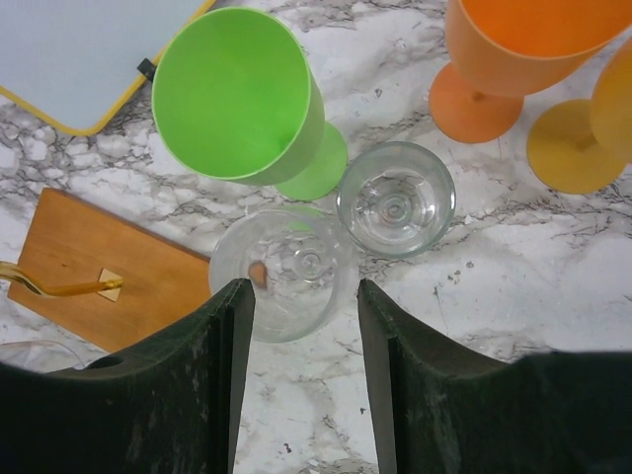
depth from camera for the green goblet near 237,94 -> The depth is 23.5 cm.
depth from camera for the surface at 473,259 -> The depth is 32.0 cm.
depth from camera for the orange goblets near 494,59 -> The depth is 17.6 cm.
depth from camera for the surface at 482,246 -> The depth is 31.9 cm.
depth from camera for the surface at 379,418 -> The depth is 9.8 cm.
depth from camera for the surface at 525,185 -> The depth is 31.2 cm.
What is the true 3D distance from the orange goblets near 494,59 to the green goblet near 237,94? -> The distance is about 14.3 cm.
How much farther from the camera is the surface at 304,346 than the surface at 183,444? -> Estimated 27.2 cm.
